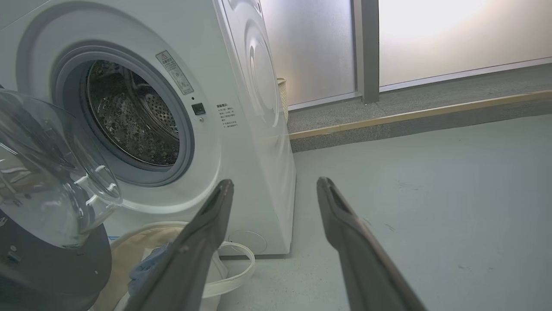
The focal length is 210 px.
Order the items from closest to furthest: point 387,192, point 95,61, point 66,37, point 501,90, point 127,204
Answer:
1. point 66,37
2. point 95,61
3. point 127,204
4. point 387,192
5. point 501,90

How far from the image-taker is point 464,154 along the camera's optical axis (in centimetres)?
80.8

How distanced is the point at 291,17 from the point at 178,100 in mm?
971

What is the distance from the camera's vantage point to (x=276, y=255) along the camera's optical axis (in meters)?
0.63

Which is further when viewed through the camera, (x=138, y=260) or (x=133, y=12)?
(x=138, y=260)

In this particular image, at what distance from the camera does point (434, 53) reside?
112.1cm

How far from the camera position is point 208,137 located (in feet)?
1.47

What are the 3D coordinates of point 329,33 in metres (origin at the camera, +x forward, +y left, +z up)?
(1.132, -0.301, 0.653)

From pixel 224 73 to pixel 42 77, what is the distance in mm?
403

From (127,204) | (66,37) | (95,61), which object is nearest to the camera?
(66,37)

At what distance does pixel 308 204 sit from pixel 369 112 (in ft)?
2.06

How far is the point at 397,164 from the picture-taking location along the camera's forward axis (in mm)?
867

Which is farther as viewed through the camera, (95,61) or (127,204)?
(127,204)

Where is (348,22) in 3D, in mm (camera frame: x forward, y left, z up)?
(1092, -392, 695)

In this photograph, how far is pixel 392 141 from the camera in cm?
102.8

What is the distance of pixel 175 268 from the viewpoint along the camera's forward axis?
60mm

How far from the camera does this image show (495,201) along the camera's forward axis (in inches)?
23.38

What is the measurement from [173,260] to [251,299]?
582mm

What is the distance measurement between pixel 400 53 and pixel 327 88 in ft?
1.41

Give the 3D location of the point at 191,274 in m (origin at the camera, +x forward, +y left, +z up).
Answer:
(0.062, 0.024, -0.035)

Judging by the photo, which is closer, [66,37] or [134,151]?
[66,37]

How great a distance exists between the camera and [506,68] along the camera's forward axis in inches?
42.28

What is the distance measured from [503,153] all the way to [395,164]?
0.38 meters
